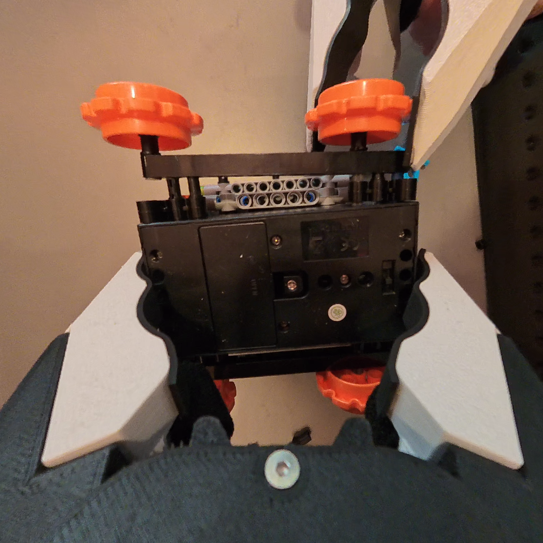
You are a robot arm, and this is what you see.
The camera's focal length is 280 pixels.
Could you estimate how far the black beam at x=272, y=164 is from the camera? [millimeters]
101 mm
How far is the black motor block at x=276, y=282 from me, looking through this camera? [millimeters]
110 mm
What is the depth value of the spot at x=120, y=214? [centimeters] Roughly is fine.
21 cm
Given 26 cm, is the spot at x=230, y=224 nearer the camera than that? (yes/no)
yes
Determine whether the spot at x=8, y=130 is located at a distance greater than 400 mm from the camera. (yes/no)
no
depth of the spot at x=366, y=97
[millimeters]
89 mm
